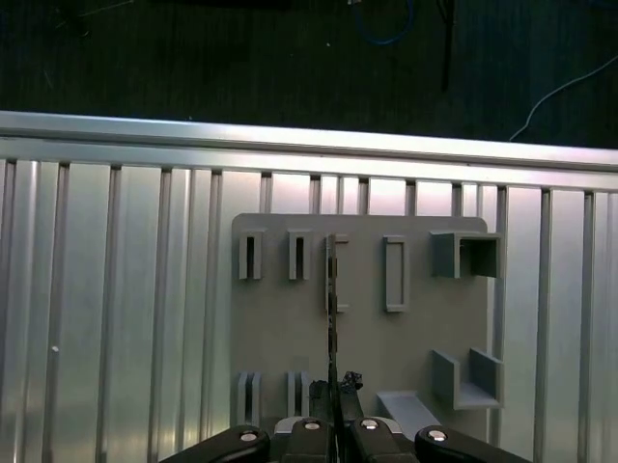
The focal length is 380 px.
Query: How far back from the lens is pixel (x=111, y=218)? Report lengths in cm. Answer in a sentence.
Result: The range from the camera to pixel (x=111, y=218) is 29.8 centimeters.
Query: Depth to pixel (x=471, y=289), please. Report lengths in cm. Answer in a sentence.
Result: From the lens, pixel (x=471, y=289) is about 31.0 centimeters away.
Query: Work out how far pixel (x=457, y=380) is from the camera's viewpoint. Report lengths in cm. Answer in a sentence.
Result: From the viewpoint of this photo, pixel (x=457, y=380) is 26.8 centimeters away.
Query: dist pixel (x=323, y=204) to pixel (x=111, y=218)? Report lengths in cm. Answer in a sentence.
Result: Pixel (x=111, y=218) lies at a distance from pixel (x=323, y=204) of about 16.7 centimeters.
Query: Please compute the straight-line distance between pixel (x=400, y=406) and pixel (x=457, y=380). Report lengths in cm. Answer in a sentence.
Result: A straight line from pixel (x=400, y=406) to pixel (x=457, y=380) would be 4.6 centimeters long.
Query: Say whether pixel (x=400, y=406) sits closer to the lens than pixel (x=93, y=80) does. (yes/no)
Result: yes
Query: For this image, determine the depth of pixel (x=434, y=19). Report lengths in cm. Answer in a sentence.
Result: Pixel (x=434, y=19) has a depth from the camera of 116.8 centimeters.
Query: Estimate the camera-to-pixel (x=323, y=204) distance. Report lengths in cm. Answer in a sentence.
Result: The estimated depth of pixel (x=323, y=204) from the camera is 30.9 centimeters.
